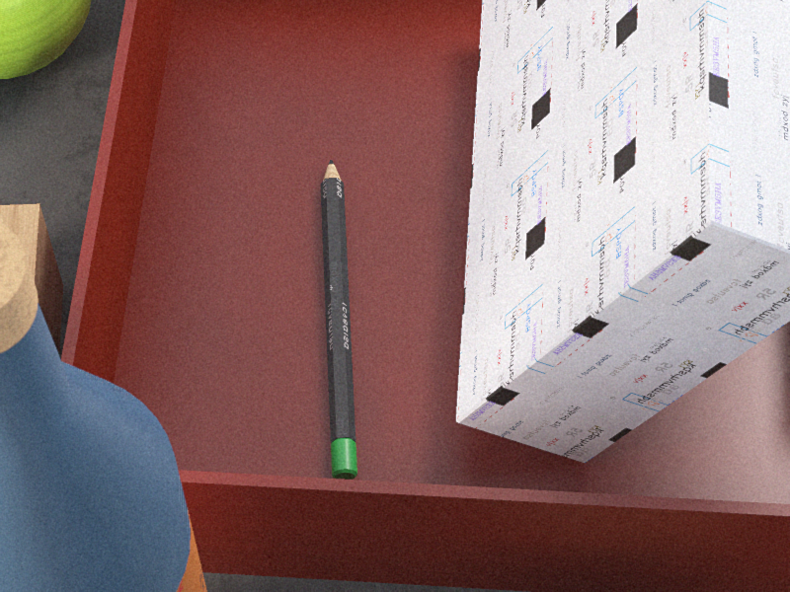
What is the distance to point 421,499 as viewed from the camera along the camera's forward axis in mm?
698

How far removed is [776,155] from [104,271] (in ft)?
0.850

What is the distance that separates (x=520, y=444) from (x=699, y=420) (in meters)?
0.070

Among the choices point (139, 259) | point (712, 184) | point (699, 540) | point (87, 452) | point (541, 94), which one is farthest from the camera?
point (139, 259)

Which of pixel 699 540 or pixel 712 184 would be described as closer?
pixel 712 184

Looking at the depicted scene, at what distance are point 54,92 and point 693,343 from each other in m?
0.325

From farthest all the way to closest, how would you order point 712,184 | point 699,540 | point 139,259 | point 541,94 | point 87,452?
point 139,259
point 541,94
point 699,540
point 712,184
point 87,452

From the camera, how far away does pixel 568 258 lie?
2.354ft

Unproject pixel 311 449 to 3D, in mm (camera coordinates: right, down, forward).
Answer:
(-32, 59, 786)

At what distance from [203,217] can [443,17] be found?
0.144 m

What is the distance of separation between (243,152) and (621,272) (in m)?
0.234

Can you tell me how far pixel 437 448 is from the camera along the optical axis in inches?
30.91

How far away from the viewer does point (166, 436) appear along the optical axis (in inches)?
22.91

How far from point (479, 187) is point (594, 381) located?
4.54 inches

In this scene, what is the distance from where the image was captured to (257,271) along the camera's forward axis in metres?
0.829

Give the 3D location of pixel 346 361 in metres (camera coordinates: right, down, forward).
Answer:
(-0.019, 0.025, 0.796)

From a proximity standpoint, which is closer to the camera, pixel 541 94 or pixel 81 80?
pixel 541 94

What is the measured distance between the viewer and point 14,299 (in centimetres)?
47.4

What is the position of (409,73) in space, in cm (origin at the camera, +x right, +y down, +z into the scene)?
(0.6, -9.5, 88.0)

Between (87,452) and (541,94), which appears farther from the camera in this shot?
(541,94)

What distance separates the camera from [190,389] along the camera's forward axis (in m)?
0.801

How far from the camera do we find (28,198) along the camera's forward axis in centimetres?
85.3

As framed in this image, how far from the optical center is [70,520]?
540 millimetres
